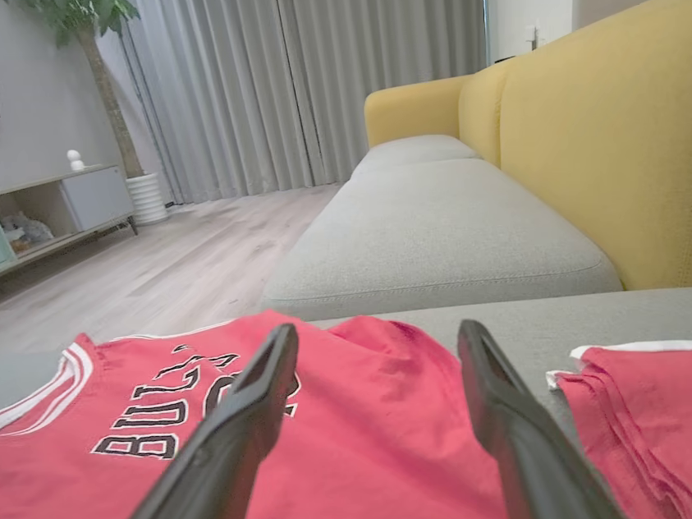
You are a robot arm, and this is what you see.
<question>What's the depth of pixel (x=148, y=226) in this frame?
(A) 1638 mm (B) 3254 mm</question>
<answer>B</answer>
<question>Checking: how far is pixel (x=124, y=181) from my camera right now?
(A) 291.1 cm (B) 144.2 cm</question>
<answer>A</answer>
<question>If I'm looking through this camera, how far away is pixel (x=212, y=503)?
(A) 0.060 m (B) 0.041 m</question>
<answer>A</answer>
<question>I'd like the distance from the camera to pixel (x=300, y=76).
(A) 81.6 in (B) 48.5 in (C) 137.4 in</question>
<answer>C</answer>
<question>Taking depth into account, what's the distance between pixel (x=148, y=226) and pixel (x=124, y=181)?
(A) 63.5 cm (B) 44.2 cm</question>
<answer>B</answer>
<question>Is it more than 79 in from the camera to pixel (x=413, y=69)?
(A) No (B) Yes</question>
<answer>B</answer>
